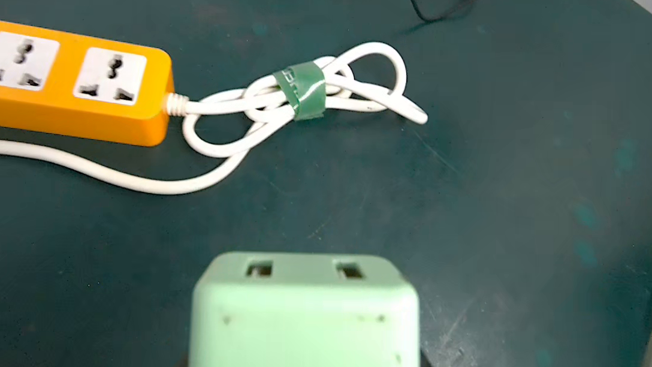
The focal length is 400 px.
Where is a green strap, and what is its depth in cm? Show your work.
Location: (298, 80)
Edge pixels: (294, 65), (318, 116)
Apparent span = √((318 - 294)² + (116 - 65)²) = 56 px
Actual span ≈ 3.5 cm
Distance = focal length × actual span / apparent span = 400 × 3.5 / 56 = 25.0 cm
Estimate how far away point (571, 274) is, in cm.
27.5
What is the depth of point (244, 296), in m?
0.071
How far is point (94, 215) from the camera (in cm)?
22.4
